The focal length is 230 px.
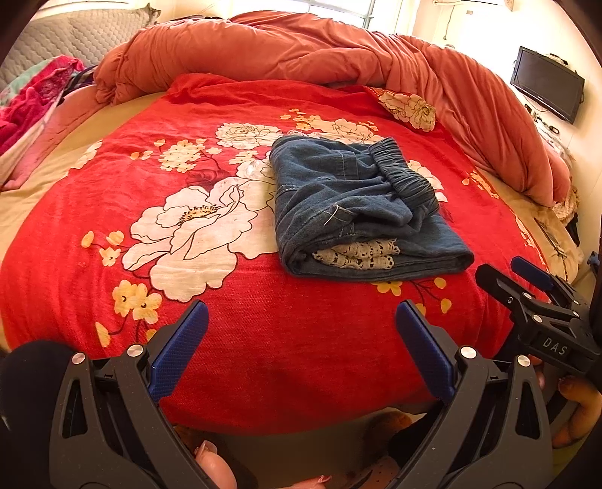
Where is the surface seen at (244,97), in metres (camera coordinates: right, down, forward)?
(-0.132, -0.340, 0.468)

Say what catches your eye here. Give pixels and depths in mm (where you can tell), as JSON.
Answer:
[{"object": "pants", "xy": [358, 203], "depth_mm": 145}, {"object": "elastic waistband", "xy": [406, 177], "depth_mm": 187}, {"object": "bunched orange quilt", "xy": [301, 49], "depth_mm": 489}, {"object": "red flowered blanket", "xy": [94, 196]}]

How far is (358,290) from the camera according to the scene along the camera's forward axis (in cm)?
16.5

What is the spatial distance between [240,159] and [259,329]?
0.720 ft

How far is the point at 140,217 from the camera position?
0.18m

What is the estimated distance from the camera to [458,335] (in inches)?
6.24

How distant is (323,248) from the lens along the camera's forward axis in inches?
5.86

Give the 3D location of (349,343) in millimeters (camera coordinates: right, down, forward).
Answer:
(34, 71, 145)

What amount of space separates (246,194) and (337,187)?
0.10m

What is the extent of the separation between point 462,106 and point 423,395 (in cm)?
73.1

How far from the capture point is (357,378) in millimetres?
139

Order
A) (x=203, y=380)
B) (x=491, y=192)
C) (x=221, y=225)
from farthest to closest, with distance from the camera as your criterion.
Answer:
(x=491, y=192) > (x=221, y=225) > (x=203, y=380)

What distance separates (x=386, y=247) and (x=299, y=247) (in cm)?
6.8

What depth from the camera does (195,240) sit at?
0.565 ft

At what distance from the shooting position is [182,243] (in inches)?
6.62

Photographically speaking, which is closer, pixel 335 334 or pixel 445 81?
pixel 335 334

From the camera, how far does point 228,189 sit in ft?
0.75

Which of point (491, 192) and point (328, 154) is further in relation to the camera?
point (491, 192)
